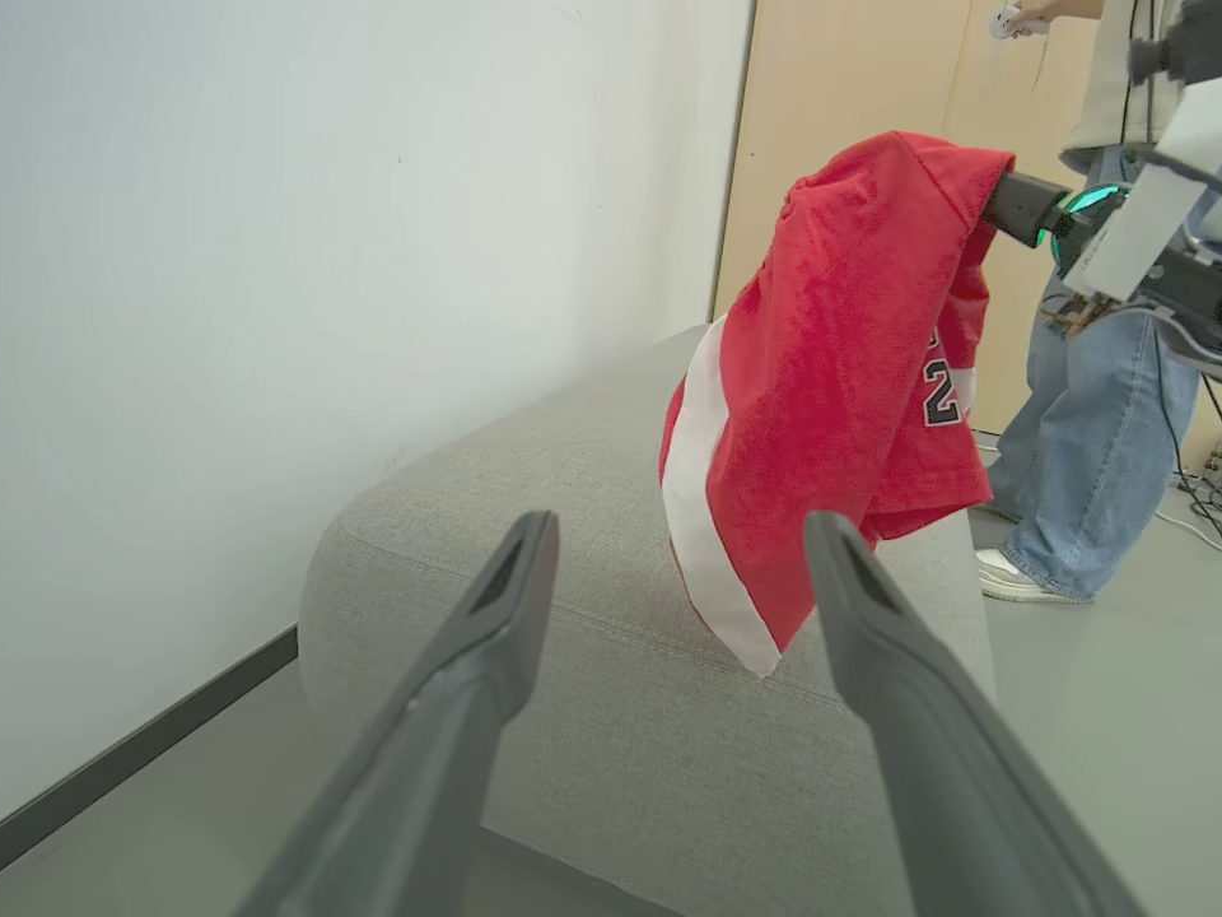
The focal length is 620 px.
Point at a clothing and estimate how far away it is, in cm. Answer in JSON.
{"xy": [1081, 469], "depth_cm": 95.5}
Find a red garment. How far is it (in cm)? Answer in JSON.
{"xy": [815, 418], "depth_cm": 26.0}
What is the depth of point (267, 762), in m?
0.688
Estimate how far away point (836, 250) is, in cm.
26.3
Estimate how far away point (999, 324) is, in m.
1.738
